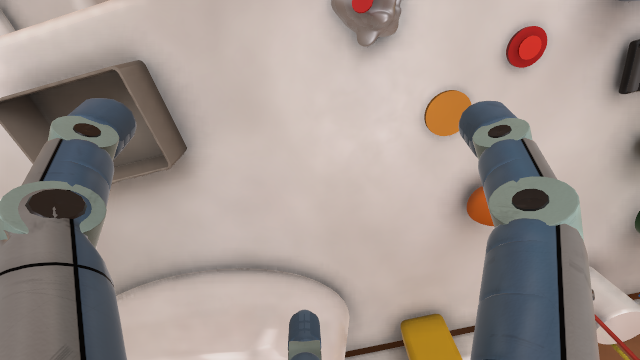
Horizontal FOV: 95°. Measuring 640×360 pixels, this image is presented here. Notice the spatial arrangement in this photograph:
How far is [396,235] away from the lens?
44.8 cm

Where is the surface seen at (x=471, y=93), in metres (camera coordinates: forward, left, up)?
(0.350, -0.181, 0.104)

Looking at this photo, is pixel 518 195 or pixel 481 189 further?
pixel 481 189

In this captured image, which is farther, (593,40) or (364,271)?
(364,271)

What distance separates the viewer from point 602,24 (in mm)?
320

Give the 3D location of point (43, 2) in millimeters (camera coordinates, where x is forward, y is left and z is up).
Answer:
(676, 640, 411)

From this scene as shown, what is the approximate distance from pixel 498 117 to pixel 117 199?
45.1 centimetres

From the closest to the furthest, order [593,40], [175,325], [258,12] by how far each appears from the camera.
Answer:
[258,12], [593,40], [175,325]

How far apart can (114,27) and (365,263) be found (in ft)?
1.454

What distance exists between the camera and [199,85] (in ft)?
1.086

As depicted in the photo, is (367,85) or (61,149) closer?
(61,149)

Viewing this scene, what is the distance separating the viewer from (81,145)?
8.0cm

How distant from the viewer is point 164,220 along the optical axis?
41.6 cm

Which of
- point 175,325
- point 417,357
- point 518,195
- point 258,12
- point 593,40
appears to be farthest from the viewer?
point 417,357

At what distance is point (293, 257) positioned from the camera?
0.460 metres

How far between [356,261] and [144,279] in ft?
1.119

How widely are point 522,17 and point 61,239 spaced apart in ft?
1.359

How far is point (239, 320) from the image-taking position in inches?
15.47

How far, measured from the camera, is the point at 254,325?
39.1cm

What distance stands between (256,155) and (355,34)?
183 mm

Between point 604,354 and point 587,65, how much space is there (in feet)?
1.911

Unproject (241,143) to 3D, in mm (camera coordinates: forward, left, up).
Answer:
(366, 98, 46)

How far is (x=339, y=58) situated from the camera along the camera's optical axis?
0.324m
